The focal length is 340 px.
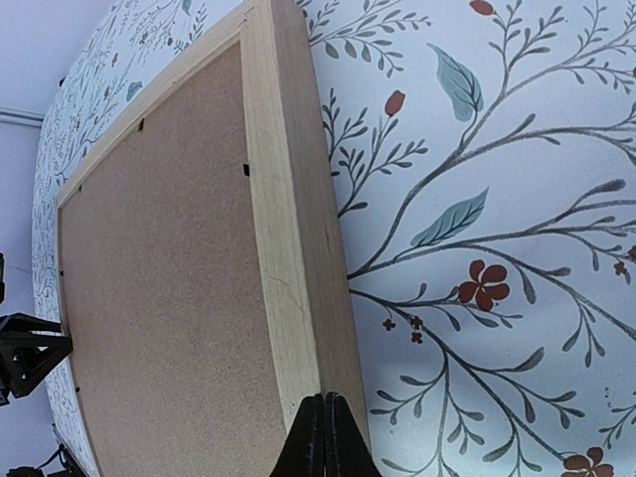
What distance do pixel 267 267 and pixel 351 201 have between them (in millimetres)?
38

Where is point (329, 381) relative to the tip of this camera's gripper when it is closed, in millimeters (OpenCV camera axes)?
(2, -7, 6)

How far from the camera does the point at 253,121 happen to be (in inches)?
4.53

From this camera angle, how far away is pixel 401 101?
0.361ft

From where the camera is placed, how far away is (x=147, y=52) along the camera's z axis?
0.231 metres

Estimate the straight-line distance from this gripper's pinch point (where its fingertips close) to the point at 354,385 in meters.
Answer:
0.020

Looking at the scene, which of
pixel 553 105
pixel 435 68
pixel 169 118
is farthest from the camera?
pixel 169 118

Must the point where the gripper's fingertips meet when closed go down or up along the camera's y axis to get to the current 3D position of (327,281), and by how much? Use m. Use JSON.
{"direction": "up", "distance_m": 0.038}

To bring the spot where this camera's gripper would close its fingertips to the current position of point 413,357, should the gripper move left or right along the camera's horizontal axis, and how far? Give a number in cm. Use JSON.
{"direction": "right", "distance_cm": 3.0}

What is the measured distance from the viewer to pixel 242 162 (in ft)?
0.416

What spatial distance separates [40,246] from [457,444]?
0.675m

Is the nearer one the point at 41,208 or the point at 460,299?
the point at 460,299

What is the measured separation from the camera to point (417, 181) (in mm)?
107

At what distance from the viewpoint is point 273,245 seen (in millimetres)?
108

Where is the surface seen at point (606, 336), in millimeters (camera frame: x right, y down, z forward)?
(83, 29, 71)

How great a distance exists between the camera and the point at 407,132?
109 millimetres

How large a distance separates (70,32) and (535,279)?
0.652 m

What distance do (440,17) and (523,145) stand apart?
0.057 m

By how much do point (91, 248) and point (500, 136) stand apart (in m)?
0.268

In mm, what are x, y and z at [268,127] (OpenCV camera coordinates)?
(-17, -37, 111)

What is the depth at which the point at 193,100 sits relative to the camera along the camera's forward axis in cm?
14.7

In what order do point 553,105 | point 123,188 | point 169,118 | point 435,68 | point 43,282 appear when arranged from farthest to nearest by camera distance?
1. point 43,282
2. point 123,188
3. point 169,118
4. point 435,68
5. point 553,105

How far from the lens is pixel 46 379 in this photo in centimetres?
51.2

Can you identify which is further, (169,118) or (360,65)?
(169,118)

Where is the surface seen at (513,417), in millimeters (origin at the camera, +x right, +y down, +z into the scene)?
(61, 57, 85)

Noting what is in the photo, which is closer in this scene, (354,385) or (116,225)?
(354,385)

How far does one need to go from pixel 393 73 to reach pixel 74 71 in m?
0.571
